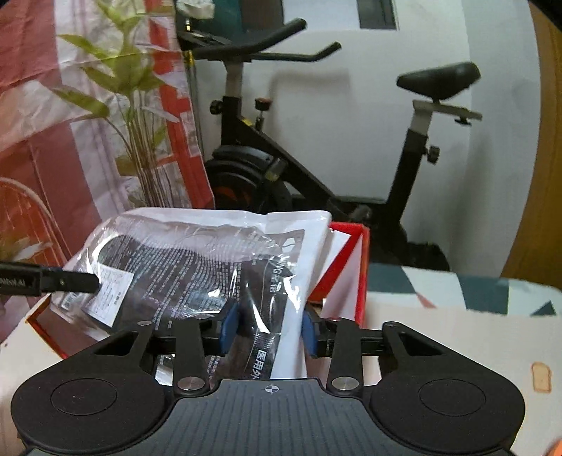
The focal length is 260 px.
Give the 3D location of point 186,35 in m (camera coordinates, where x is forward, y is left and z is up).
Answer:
(0.589, 0.260, 0.649)

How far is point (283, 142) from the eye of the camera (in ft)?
3.431

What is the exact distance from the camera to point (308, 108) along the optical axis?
92.3 cm

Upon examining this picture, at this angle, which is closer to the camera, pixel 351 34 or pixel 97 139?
pixel 97 139

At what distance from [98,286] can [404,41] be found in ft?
3.469

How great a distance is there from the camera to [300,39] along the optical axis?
77.2 cm

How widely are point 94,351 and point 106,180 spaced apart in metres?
0.590

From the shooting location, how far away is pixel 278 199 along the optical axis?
2.854ft

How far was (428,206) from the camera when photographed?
92.6cm

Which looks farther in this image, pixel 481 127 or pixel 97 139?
pixel 481 127

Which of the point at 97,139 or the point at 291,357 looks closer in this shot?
the point at 291,357

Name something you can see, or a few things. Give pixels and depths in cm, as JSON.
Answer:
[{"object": "potted plant", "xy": [141, 116], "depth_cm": 55.5}]

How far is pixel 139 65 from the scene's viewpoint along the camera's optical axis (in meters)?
0.494

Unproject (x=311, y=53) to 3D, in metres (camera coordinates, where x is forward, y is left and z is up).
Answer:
(0.789, -0.157, 0.722)

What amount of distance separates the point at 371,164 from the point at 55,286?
1.020 metres

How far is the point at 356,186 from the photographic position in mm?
1012

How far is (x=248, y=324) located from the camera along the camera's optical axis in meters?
0.144

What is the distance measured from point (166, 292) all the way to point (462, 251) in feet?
3.224
